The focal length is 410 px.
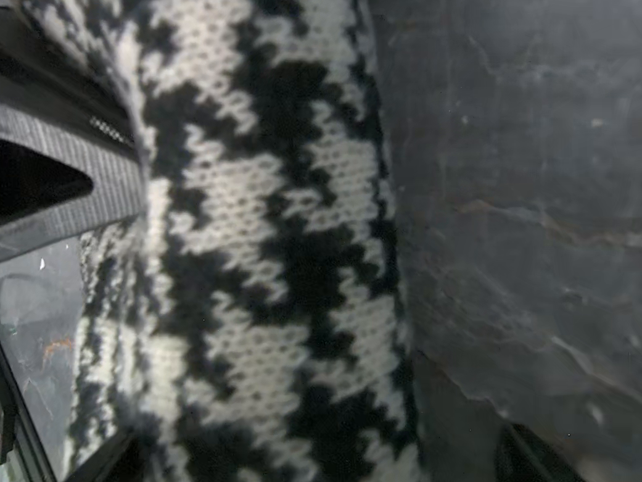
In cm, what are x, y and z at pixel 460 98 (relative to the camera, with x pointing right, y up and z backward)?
(3.4, 3.2, -9.8)

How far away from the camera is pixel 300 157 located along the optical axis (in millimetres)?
74

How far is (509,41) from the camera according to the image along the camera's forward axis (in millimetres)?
89

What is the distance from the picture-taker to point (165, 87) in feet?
0.23

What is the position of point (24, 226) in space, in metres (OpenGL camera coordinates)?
(-0.080, 0.004, -0.113)

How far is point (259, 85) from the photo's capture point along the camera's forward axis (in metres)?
0.07

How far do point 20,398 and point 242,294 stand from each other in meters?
0.41

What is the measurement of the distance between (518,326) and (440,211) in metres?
0.03

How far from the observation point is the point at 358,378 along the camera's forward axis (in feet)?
0.27

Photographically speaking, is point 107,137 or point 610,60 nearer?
point 610,60

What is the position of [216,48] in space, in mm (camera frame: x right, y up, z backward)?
(-17, 30, -68)

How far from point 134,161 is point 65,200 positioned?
2.5 cm

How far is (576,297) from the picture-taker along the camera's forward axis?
87 millimetres

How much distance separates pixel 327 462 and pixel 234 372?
2.3 centimetres

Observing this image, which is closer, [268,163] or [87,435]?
[268,163]

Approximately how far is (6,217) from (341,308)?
101mm

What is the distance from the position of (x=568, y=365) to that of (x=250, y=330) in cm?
6.8

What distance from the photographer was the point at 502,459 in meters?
0.10

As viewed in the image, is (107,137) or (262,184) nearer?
(262,184)

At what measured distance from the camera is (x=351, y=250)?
0.262ft

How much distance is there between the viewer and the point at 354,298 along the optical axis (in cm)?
8.1
